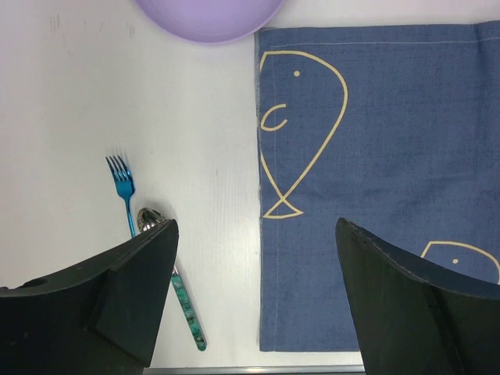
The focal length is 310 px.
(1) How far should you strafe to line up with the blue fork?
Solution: Left 170 mm.
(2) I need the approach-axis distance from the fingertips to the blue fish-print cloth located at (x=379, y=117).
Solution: 226 mm.
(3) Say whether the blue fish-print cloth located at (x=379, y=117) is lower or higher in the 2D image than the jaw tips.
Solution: Higher.
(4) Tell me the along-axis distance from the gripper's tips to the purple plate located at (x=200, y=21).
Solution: 301 mm.
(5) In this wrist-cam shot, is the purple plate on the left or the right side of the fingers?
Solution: Left.
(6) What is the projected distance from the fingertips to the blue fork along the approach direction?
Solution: 177 mm.
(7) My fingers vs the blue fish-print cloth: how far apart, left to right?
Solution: Right 150 mm.
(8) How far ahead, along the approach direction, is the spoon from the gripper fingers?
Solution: 130 mm.
